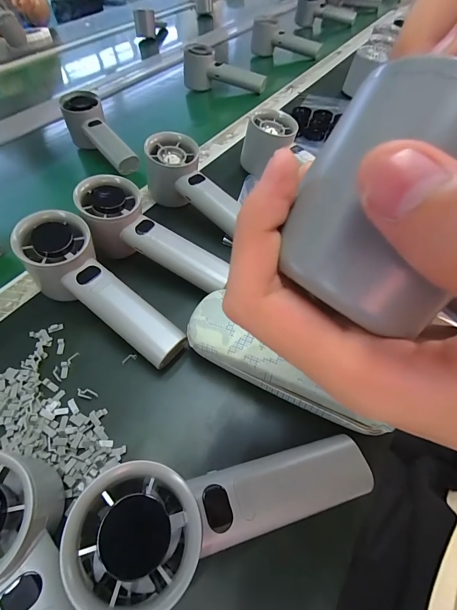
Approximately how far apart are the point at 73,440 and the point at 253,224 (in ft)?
0.631

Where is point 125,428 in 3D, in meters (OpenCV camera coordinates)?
(-0.073, 0.088, 0.206)

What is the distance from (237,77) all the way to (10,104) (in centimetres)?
69.1

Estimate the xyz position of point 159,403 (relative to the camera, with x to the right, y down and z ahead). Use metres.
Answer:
(-0.052, 0.074, 0.221)

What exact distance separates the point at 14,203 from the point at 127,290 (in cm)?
47.3

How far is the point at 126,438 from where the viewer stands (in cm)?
20.1

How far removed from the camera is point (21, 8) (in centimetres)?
91.3

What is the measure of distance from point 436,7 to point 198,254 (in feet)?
0.661

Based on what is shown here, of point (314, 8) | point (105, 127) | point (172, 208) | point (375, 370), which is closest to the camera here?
point (375, 370)

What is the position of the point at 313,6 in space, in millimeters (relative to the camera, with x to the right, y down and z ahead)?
(216, -773, 838)

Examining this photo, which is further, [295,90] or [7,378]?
[295,90]

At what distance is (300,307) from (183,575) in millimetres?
123

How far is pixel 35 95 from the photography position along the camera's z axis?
0.847 meters

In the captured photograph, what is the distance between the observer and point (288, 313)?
0.085 meters

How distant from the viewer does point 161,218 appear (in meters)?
0.352

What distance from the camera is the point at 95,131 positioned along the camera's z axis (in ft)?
1.379

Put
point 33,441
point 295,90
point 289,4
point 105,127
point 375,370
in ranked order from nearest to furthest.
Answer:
point 375,370, point 33,441, point 105,127, point 295,90, point 289,4

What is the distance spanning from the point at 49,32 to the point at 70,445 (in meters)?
1.395

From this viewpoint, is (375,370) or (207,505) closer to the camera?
(375,370)

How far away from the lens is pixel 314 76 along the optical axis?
607 mm

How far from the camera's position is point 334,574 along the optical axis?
0.163 m

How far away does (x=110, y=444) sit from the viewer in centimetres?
19.6

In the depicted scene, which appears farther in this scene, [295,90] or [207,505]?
[295,90]
